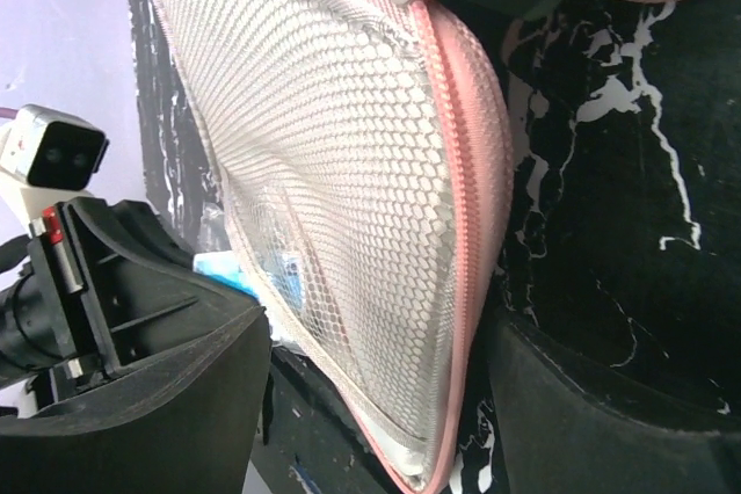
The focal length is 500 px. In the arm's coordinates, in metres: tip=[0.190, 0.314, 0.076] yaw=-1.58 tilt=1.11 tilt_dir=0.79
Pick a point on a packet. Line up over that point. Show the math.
Packet: at (278, 276)
Going straight down, the gripper lands at: (382, 307)
Offset right in the image ≈ -0.092 m
Offset up in the image ≈ -0.010 m (measured parallel to the ground, though from here the point appears above the landing spot)
Image right, in the arm's axes = (cos(yaw), sin(yaw)) = (cos(-1.58), sin(-1.58)) = (-0.009, -1.000)
Image up, in the arm's axes = (-sin(yaw), cos(yaw)) = (1.000, -0.009)
Move = offset right × image right + offset up × image up = -0.092 × (-0.009, -1.000) + (-0.010) × (1.000, -0.009) = (-0.009, 0.092) m
Target = tip + move = (0.190, 0.314) + (-0.009, 0.092) = (0.181, 0.406) m
Distance to move = √((-0.009)² + 0.092²) = 0.092 m
Lined up before the move (within 0.02 m)? 0.092 ≥ 0.02, so no
